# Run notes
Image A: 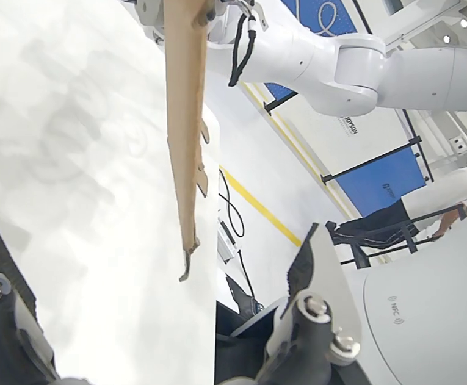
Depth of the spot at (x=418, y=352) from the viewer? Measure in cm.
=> Somewhere near 39.7 centimeters.
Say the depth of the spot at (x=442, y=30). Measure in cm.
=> Roughly 503.4 centimeters from the viewpoint.
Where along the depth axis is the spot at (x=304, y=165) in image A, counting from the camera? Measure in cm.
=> The camera is 384.2 centimeters from the spot at (x=304, y=165) in image A.
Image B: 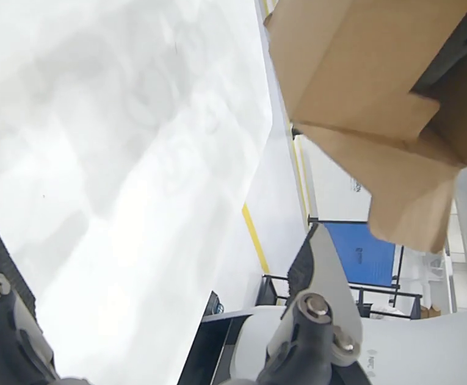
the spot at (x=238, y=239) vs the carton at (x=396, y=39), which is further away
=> I think the spot at (x=238, y=239).
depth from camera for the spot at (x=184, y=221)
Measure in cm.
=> About 35.8 centimeters.
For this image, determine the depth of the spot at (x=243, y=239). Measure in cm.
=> About 223.8 centimeters.
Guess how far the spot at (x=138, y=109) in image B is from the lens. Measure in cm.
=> Around 27.0 centimeters.
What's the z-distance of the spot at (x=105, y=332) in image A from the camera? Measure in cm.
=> I'd say 25.8 centimeters.
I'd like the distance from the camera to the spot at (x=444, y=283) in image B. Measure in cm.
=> Roughly 487.5 centimeters from the viewpoint.
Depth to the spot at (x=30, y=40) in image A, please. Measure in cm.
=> Estimated at 31.8 centimeters.
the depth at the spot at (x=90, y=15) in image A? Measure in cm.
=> Depth: 45.0 centimeters.
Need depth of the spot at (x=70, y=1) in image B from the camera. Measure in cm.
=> The camera is 19.5 centimeters from the spot at (x=70, y=1) in image B.
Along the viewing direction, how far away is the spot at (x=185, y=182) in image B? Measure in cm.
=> Estimated at 35.8 centimeters.
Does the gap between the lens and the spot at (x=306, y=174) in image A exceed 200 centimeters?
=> yes
